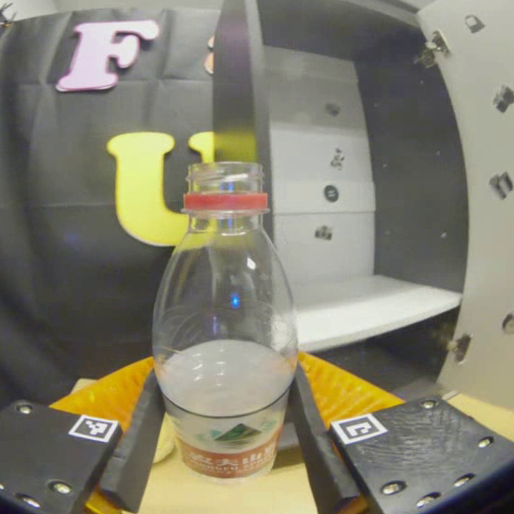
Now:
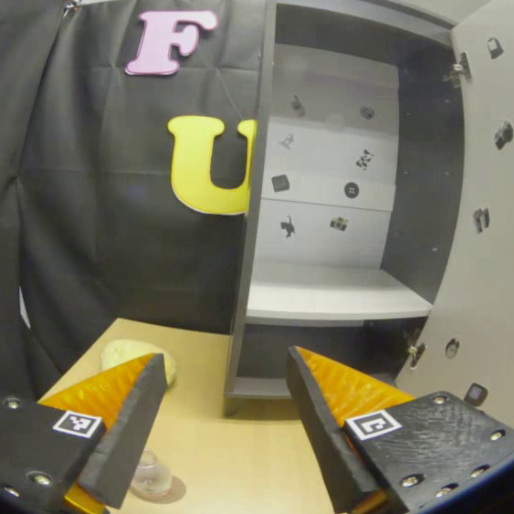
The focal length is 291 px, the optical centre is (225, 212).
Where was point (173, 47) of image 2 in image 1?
[111, 58]
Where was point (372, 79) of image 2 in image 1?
[330, 75]
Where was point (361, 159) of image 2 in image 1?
[335, 158]
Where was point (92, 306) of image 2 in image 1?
[46, 368]
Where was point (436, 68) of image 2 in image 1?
[405, 52]
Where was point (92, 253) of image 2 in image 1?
[33, 307]
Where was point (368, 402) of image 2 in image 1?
on the gripper
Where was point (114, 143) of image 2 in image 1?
[45, 169]
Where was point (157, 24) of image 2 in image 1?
[93, 35]
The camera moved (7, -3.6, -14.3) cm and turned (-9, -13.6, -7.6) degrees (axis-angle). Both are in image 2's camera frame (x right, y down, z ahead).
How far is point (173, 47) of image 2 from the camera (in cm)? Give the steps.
Same point in image 1: (111, 58)
Lens distortion: too large to triangulate
Estimated depth ≈ 82.4 cm
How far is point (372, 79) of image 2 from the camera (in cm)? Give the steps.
Same point in image 1: (330, 75)
Lens distortion: too large to triangulate
Estimated depth ≈ 63.5 cm
